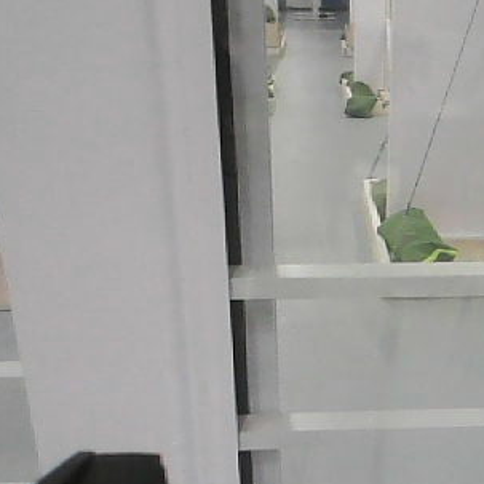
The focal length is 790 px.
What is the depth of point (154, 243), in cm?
28.6
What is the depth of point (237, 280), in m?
0.29
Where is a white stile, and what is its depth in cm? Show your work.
Pixel: (107, 265)
Endpoints: (16, 335), (229, 318)
Size in the image = √((229 − 16)² + (335 − 318)²) = 214 px
Physical size ≈ 8.2 cm
Depth = focal length × physical size ÷ size in the image = 790 × 8.2 ÷ 214 = 30.3 cm
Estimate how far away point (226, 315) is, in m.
0.29
